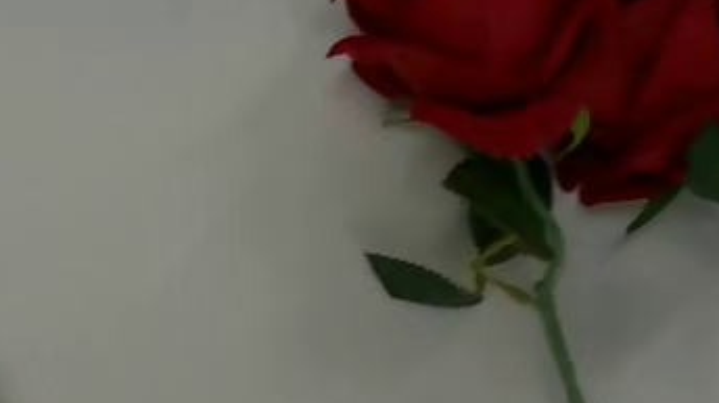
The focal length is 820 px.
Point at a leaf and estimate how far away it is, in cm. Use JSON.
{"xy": [408, 282], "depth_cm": 31.3}
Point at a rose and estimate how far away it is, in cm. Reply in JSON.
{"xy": [481, 24], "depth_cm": 23.7}
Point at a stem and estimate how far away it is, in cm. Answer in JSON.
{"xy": [544, 301], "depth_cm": 32.6}
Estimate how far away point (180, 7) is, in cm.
28.5
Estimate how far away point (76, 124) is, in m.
0.282
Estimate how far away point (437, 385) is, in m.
0.321
